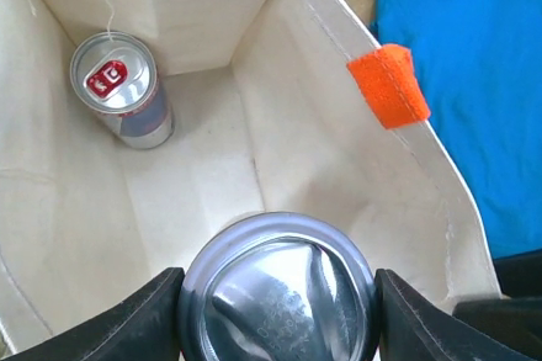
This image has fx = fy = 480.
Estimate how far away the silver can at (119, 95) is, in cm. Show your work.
True size ≈ 5.0 cm
Edge pixels: (98, 117), (155, 60)
Size in the image = √((155 - 98)² + (117 - 60)²) = 81 px
Depth = focal length · true size / size in the image = 480 · 5.0 / 81 = 29.6 cm
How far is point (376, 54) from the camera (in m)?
0.215
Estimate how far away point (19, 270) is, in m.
0.206
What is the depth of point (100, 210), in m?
0.350
